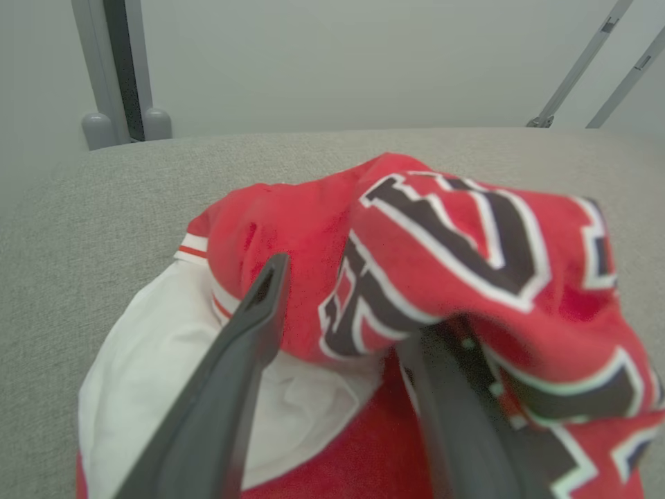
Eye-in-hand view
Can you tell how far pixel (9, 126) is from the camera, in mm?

It's roughly 436 millimeters from the lens.

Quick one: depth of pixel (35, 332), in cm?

Maybe 17.3 centimeters.

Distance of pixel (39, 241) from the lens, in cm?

It's 21.1 centimeters away.

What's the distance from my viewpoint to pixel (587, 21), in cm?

Roughly 74.3 centimeters from the viewpoint.

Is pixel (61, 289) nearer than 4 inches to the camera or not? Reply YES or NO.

NO

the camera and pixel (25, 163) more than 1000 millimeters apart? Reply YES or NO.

NO

